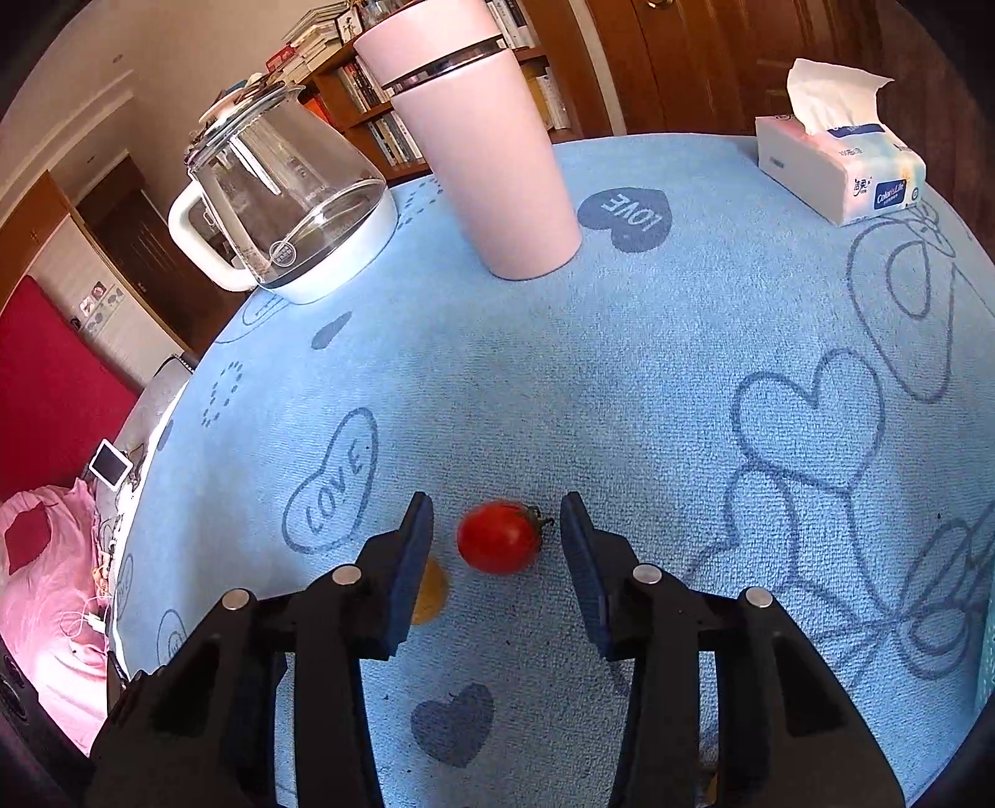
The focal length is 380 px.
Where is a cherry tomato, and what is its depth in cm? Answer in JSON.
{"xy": [499, 536], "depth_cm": 11.4}
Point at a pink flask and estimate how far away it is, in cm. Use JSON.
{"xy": [492, 162], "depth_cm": 15.2}
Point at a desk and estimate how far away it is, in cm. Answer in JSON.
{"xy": [653, 386], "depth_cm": 14.2}
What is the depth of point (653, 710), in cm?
4.0
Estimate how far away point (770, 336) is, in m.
0.129
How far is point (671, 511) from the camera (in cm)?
11.6
